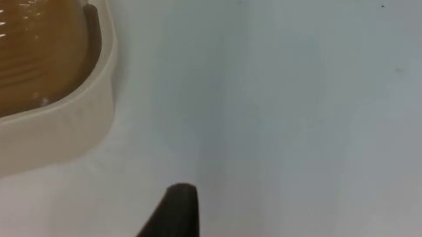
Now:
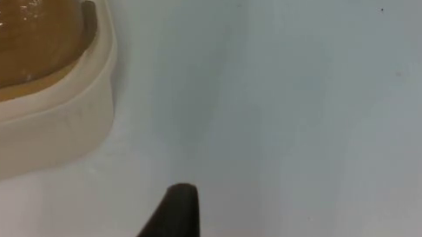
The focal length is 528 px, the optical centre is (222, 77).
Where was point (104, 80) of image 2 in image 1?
[105, 79]
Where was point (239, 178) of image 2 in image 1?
[239, 175]
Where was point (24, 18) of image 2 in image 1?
[24, 17]
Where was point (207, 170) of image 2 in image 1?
[208, 168]
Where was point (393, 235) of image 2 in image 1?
[393, 232]
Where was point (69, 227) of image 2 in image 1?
[70, 225]
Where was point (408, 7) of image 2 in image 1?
[408, 4]
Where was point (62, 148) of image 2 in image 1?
[62, 146]
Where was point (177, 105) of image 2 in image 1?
[177, 103]
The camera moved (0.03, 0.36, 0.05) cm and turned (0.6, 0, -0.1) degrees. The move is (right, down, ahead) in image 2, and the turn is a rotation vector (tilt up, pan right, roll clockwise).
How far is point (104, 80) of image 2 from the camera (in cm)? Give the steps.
Match in image 1: (105, 79)
Lens distortion: small
With the camera's turn undone = (105, 79) rotated by (-0.6, 0, 0.1) degrees = (105, 84)
Parallax in y = 84 - 80 = 4 px, too small to triangulate
Depth ~ 44.0 cm
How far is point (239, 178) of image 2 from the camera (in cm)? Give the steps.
Match in image 1: (239, 175)
Lens distortion: small
With the camera's turn undone = (239, 175) rotated by (-0.6, 0, 0.1) degrees = (239, 181)
Parallax in y = 181 - 178 = 3 px, too small to triangulate
Depth ~ 53.1 cm
